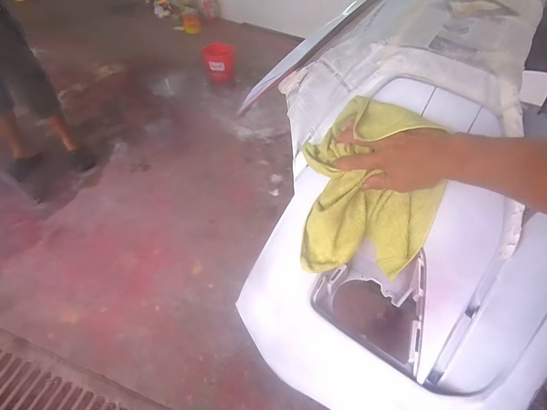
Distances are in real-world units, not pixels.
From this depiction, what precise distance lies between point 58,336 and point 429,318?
146.7 centimetres

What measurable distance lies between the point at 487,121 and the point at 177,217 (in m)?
1.566

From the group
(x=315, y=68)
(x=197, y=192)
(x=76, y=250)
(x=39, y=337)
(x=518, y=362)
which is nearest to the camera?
(x=518, y=362)

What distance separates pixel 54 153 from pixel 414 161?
7.803 feet

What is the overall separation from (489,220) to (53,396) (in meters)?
1.536

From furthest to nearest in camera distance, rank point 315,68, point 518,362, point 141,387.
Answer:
1. point 141,387
2. point 315,68
3. point 518,362

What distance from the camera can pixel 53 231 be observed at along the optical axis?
1.711 metres

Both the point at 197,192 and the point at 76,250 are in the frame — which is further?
the point at 197,192

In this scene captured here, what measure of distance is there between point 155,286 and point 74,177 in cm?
109.4

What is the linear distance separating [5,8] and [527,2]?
204.5 cm

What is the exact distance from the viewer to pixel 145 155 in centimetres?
217.7

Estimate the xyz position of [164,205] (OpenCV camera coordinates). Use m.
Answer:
(-0.580, 0.001, 1.826)

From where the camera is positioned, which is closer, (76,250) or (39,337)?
(39,337)

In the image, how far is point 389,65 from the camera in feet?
1.779

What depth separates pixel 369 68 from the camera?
570mm

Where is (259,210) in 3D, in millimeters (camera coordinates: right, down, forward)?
(-71, 34, 1862)

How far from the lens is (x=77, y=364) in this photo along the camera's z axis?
4.214 feet

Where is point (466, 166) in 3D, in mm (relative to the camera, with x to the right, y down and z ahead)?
(238, -48, 393)

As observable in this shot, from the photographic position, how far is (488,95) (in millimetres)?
490

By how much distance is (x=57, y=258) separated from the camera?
161.3 centimetres

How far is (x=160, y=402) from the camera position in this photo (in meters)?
1.174

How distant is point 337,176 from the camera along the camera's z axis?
0.510m

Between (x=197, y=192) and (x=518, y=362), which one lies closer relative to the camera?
(x=518, y=362)
